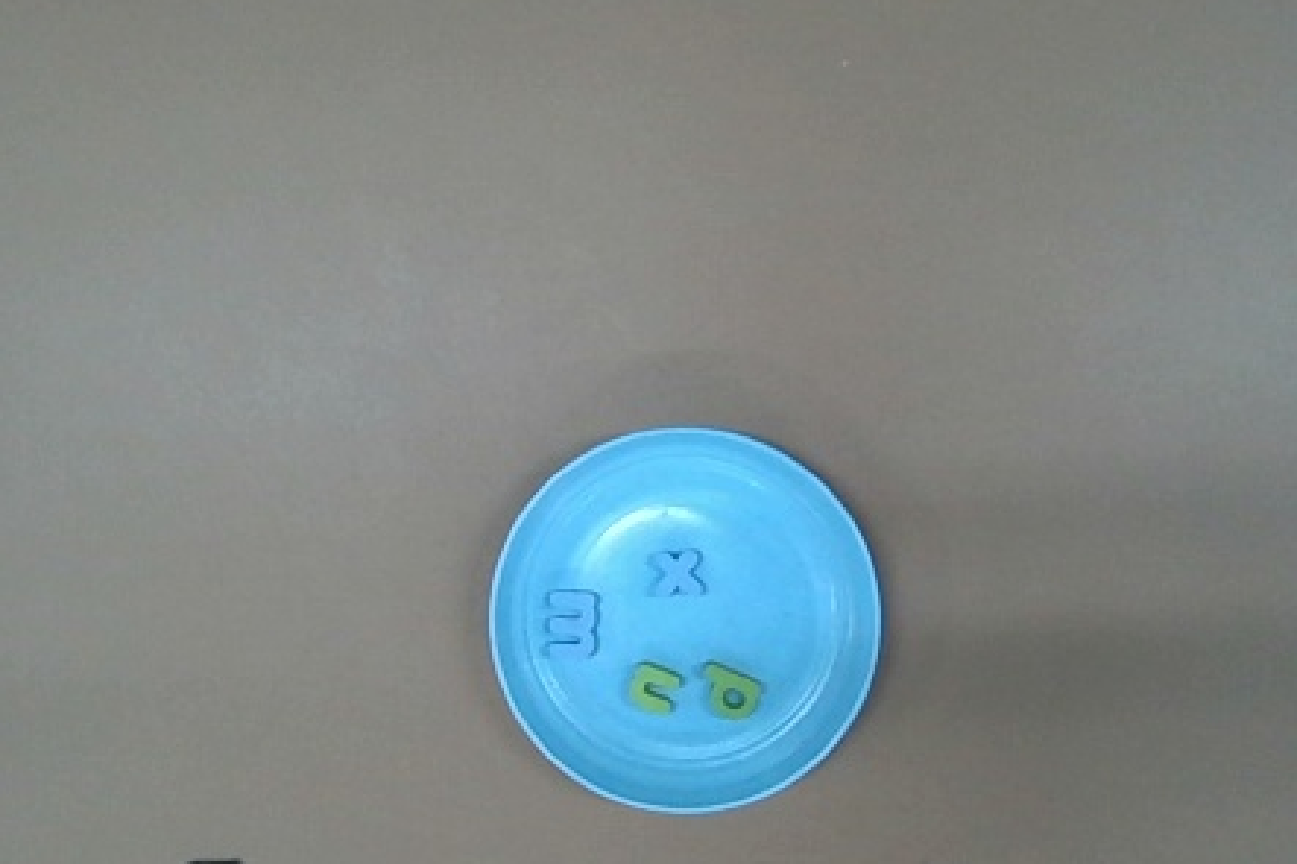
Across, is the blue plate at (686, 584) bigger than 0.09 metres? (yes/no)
Yes.

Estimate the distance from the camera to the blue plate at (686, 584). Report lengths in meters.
Roughly 0.599 metres from the viewpoint.

